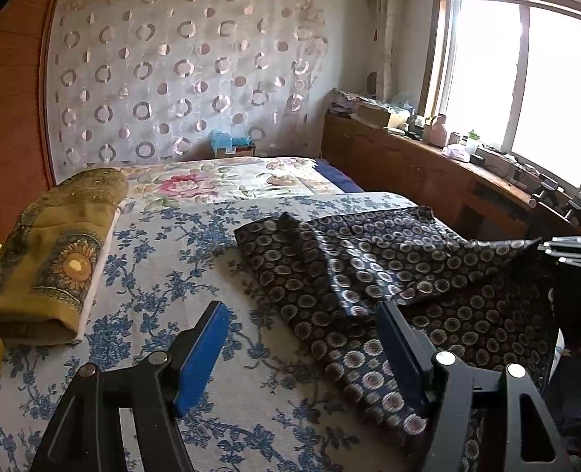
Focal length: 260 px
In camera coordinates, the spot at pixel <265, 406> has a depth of 15.3 cm.
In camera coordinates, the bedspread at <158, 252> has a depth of 27.9 cm.
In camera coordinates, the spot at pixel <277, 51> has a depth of 168.0 cm.
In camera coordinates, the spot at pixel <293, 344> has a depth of 20.2 cm.
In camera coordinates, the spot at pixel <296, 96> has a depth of 193.7 cm.
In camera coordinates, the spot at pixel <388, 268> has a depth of 26.3 cm.
